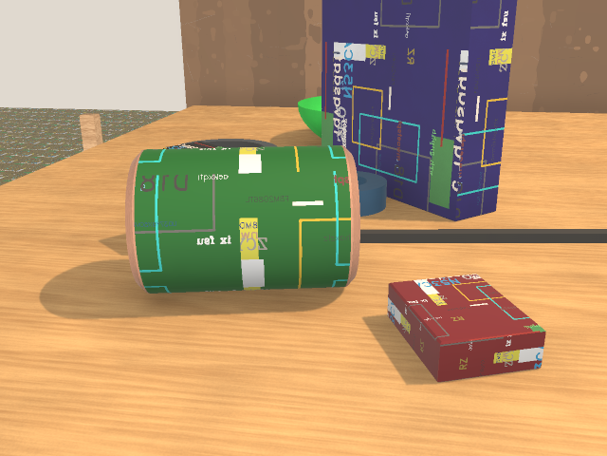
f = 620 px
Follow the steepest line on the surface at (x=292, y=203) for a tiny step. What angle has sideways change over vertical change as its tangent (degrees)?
29°
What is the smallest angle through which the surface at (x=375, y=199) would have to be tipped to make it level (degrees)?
90°
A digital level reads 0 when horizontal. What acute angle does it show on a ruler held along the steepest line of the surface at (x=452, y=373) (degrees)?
90°
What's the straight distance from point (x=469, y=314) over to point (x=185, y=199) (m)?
0.14m
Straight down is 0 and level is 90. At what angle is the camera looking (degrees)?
71°
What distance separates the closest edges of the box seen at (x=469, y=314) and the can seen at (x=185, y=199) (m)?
0.02m
